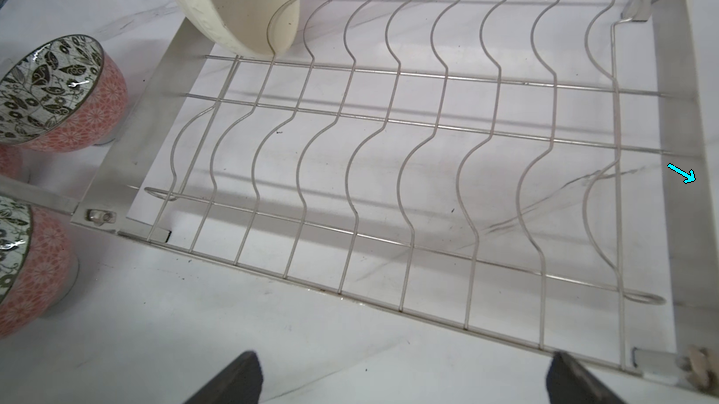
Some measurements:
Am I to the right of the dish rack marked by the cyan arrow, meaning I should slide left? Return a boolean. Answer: False
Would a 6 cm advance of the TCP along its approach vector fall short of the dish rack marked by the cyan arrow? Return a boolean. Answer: True
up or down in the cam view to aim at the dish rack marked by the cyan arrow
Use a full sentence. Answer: To face the dish rack marked by the cyan arrow head-on, the arm should shift in its camera frame up.
